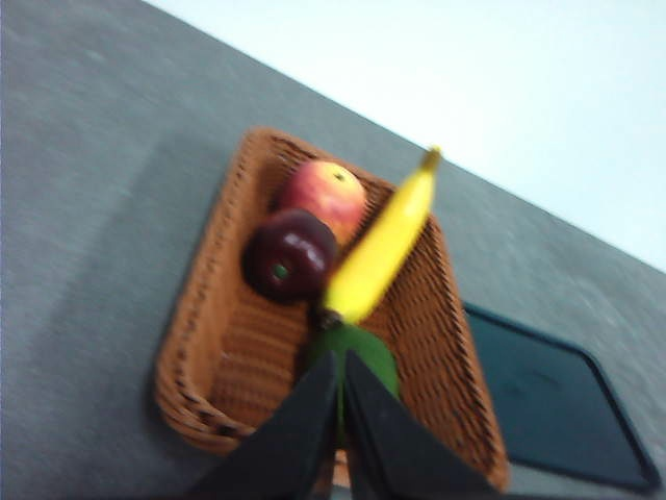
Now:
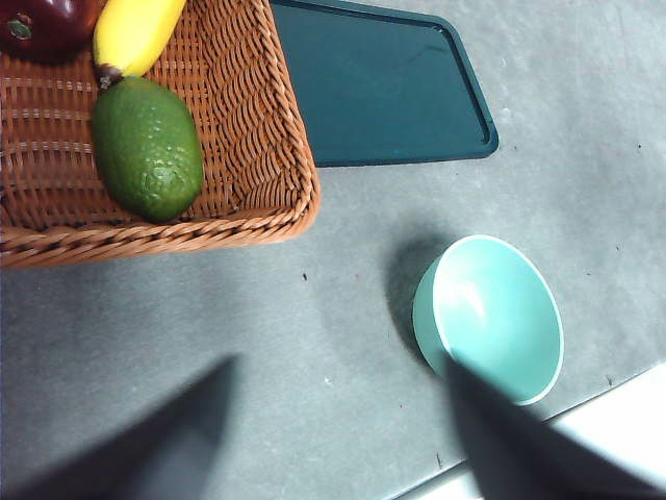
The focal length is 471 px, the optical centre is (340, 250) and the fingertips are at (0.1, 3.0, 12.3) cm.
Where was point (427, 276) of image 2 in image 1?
out of view
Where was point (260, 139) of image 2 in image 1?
[442, 406]
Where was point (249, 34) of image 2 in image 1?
[440, 318]
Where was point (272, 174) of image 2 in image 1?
[452, 443]
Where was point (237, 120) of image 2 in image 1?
[418, 386]
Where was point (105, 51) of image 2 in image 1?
[335, 302]
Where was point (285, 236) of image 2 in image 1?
out of view
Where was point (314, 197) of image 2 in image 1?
[504, 475]
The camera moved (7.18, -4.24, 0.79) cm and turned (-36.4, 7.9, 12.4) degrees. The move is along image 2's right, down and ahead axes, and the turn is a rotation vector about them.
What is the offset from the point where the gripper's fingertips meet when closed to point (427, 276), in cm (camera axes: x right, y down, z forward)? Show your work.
In image 1: out of view, so can't triangulate
Depth ≈ 33.8 cm
Right of the camera = (x − centre x) × depth / focal length = (427 − 340) × 33.8 / 471 = 6.2 cm
Down from the camera = (y − centre y) × depth / focal length = (276 − 250) × 33.8 / 471 = 1.9 cm
Offset = (right, down, depth) − fingertips = (6.2, 1.9, 33.8) − (0.1, 3.0, 12.3) = (6.1, -1.1, 21.5) cm
Between the fingers? no
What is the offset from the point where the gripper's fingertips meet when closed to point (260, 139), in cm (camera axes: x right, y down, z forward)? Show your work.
In image 1: (442, 406)
Lens distortion: small
Without the rotation = (442, 406) rotated by (36.4, -7.9, -12.4) degrees = (372, 80)
Parallax in x = 372 − 260 = 112 px
Pixels from centre = 372 − 340 = 32 px
Depth = (focal length × move right − pixels from centre × move ahead) / parallax = (471 × 7.18 − 32 × 0.79) / 112 = (3381.78 − 25.28) / 112 = 3356.5 / 112 = 30.0 cm
Right of the camera = (x − centre x) × depth / focal length = (260 − 340) × 30.0 / 471 = -5.1 cm
Down from the camera = (y − centre y) × depth / focal length = (139 − 250) × 30.0 / 471 = -7.1 cm
Offset = (right, down, depth) − fingertips = (-5.1, -7.1, 30.0) − (0.1, 3.0, 12.3) = (-5.2, -10.1, 17.7) cm
Between the fingers? no
